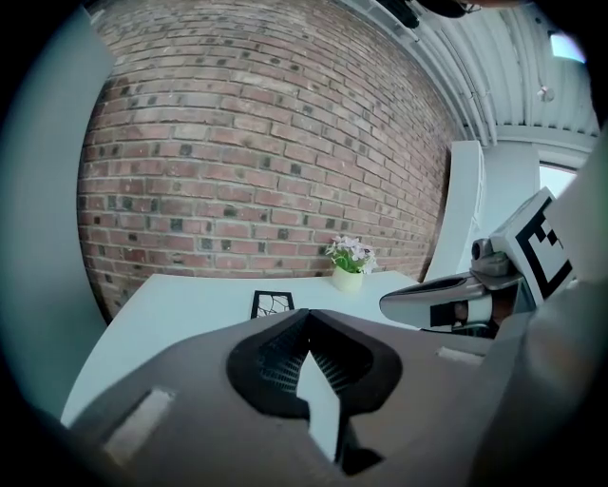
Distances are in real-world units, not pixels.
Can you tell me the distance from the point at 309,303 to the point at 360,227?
0.418 meters

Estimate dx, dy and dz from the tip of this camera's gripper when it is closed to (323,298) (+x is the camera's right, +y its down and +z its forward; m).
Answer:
(0.049, 0.132, 0.334)

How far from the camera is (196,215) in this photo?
0.373 metres

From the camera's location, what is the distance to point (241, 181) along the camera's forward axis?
0.400 metres

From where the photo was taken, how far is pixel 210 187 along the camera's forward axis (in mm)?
369

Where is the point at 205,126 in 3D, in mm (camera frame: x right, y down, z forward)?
(-298, -342, 306)

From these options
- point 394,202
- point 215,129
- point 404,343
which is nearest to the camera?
point 404,343

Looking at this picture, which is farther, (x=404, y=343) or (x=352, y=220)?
(x=352, y=220)

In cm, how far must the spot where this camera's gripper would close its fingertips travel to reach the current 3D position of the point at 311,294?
36.3

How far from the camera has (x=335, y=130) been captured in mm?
462

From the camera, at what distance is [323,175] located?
49.9 cm

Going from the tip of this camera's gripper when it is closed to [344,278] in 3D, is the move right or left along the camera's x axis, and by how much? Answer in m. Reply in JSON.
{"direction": "right", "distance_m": 0.131}

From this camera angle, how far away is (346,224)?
0.598m

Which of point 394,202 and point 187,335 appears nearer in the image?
point 187,335

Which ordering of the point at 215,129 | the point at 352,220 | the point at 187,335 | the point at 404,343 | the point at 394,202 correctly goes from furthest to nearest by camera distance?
the point at 394,202 → the point at 352,220 → the point at 215,129 → the point at 187,335 → the point at 404,343

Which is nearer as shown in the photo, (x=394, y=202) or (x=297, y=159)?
(x=297, y=159)

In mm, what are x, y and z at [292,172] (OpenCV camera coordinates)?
(-46, -229, 453)

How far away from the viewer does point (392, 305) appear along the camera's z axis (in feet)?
0.404

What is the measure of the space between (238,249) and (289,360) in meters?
0.441

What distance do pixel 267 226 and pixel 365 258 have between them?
35.0 cm

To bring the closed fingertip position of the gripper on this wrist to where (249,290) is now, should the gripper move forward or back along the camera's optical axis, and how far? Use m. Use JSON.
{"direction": "forward", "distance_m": 0.298}

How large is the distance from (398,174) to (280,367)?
2.903 ft

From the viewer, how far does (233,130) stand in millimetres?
343

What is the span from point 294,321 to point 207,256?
461 millimetres

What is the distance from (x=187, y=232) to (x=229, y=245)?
0.141 m

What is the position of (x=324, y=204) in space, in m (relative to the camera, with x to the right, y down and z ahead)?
(0.070, -0.140, 0.532)

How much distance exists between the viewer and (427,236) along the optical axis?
3.162 feet
